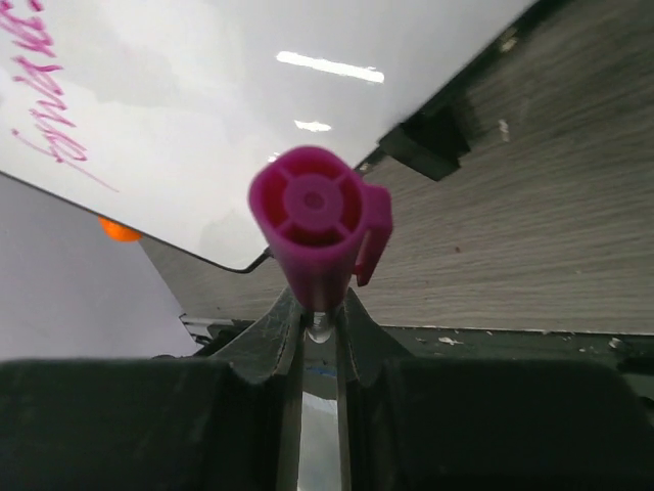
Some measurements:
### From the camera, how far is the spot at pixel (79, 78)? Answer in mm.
About 173 mm.

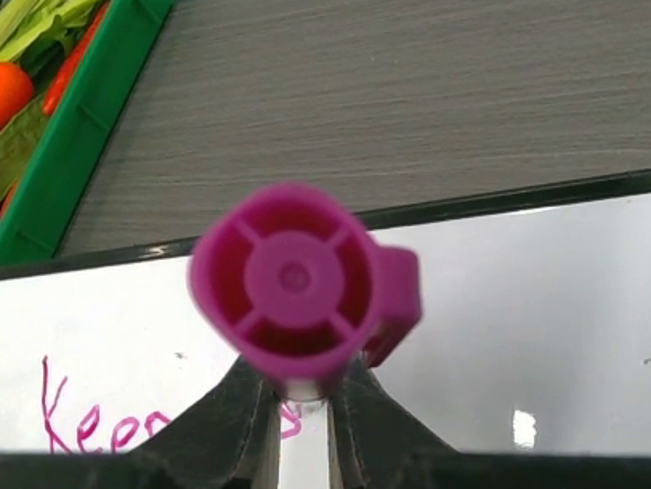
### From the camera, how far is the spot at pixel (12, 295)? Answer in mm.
About 250 mm.

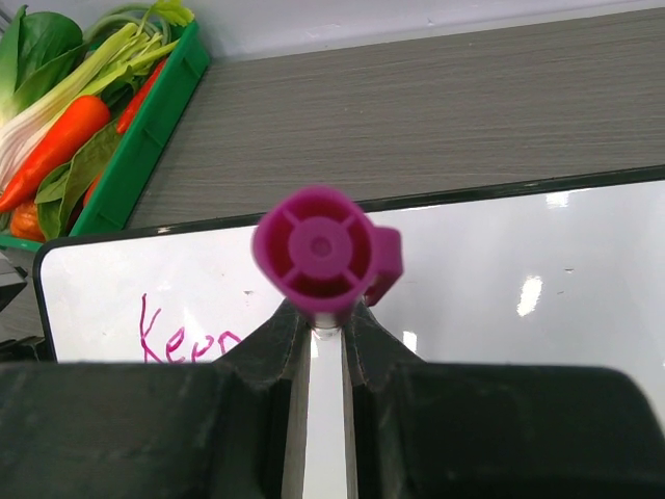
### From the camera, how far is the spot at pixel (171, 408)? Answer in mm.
About 32 mm.

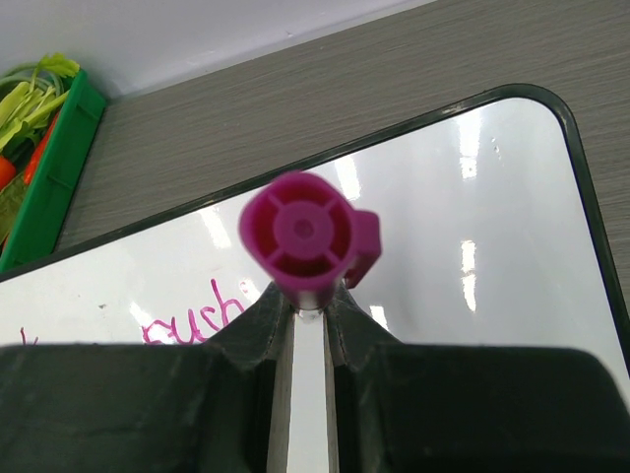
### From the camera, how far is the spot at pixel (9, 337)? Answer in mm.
About 251 mm.

